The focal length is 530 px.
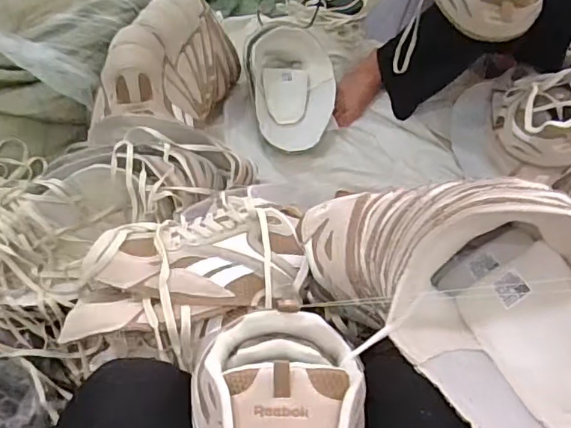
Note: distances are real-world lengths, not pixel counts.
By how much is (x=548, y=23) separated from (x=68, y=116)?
0.837 m

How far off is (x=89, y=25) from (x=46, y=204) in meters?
0.371

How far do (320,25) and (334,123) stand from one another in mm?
258

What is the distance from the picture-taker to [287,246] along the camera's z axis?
519 millimetres

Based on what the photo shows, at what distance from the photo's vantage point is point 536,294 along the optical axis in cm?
40.8

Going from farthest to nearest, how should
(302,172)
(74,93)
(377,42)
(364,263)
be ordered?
1. (377,42)
2. (302,172)
3. (74,93)
4. (364,263)

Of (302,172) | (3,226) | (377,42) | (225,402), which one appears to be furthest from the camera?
(377,42)

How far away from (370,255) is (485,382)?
0.464ft

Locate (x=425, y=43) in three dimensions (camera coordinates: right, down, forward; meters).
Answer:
(0.253, -0.310, 0.964)

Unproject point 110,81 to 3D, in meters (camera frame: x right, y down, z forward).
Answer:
(-0.284, -0.214, 0.863)

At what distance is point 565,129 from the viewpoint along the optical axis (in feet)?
2.595

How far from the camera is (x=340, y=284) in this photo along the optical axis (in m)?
0.495

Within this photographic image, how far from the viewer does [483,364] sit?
404mm

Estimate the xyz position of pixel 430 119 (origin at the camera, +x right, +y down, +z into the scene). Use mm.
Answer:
(286, -187, 1049)

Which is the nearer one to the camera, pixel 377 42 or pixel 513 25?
pixel 513 25

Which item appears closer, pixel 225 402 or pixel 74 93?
pixel 225 402

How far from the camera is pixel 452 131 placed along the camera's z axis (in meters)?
1.106

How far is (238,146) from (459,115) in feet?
1.505

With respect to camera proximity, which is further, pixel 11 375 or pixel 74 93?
pixel 74 93

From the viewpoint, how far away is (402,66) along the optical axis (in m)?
1.023

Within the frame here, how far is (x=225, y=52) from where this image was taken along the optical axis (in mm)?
1020

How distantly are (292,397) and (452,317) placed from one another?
161mm

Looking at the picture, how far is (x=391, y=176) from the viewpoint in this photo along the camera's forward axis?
3.292 feet
